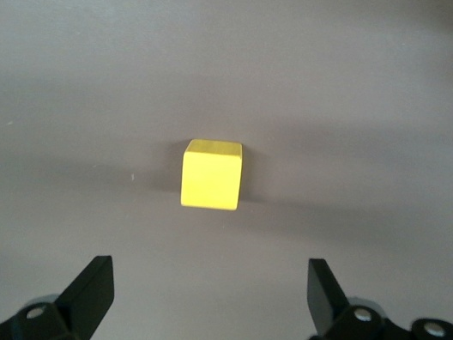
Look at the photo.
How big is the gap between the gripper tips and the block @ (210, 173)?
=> Distance is 12.6 cm.
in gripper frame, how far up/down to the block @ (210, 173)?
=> You'd move 2.1 cm up.
